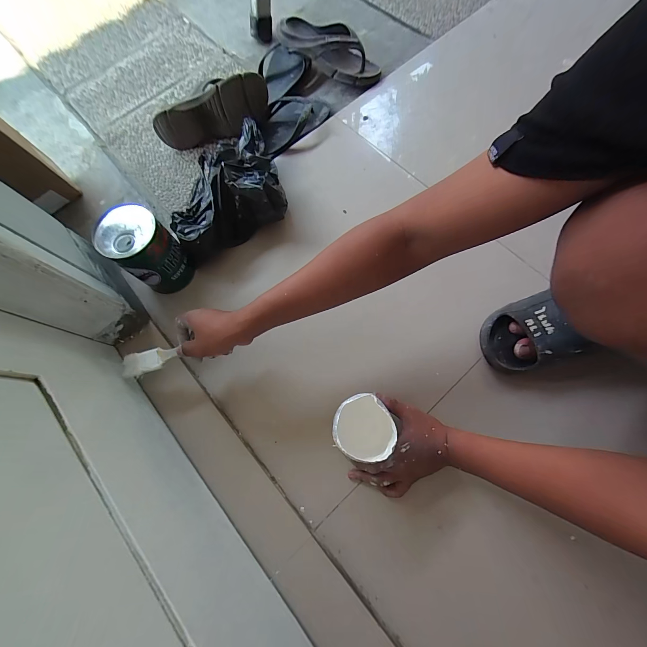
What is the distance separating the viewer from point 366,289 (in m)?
0.386

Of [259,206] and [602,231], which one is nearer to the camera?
[602,231]

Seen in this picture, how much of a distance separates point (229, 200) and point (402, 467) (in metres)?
0.532

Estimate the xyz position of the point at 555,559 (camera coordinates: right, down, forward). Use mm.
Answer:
(336, 342, 432)

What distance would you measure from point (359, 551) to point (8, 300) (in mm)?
575

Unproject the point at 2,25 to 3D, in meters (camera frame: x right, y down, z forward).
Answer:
(-1.105, -1.023, 1.028)

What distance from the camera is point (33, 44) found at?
3.451 feet

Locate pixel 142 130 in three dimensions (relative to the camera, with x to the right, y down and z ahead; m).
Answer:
(-0.443, -0.473, 0.732)

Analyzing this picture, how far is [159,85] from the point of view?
30.59 inches

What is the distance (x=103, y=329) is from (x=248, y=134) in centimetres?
46.1

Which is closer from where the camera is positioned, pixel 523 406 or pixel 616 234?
pixel 616 234

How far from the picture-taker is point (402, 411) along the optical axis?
0.456m

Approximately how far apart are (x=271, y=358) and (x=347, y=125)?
22.00 inches

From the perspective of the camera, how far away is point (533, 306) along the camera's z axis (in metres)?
0.494

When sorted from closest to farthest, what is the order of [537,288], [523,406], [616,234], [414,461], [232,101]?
[616,234], [414,461], [523,406], [537,288], [232,101]

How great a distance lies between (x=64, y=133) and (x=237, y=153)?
0.497m

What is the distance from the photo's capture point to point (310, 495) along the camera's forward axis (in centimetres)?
47.4

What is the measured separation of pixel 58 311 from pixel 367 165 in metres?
0.676

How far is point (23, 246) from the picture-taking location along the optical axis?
353 mm

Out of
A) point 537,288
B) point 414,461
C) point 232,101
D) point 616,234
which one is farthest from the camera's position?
point 232,101

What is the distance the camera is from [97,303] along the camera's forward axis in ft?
1.477

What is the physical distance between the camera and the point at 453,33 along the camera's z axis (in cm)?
79.2
